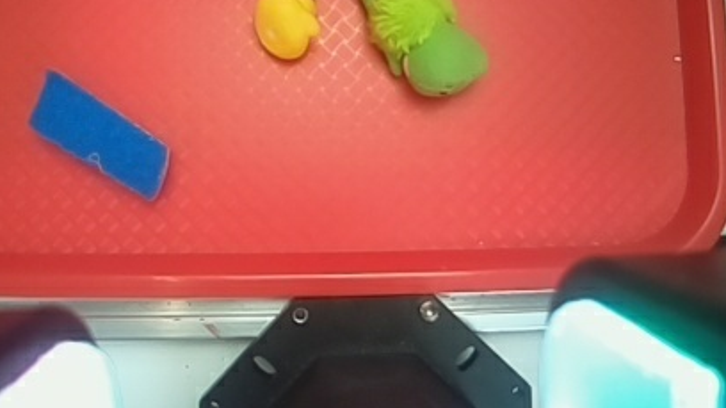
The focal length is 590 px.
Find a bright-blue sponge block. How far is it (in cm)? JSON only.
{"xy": [100, 134], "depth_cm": 26.5}
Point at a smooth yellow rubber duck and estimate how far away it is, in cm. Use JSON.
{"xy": [287, 22], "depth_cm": 26.8}
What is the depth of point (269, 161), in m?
0.284
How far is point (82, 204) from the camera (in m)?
0.277
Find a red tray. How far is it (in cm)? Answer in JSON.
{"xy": [331, 264], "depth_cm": 27.6}
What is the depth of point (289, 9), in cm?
26.8
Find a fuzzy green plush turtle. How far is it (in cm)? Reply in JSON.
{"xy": [422, 29], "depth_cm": 26.2}
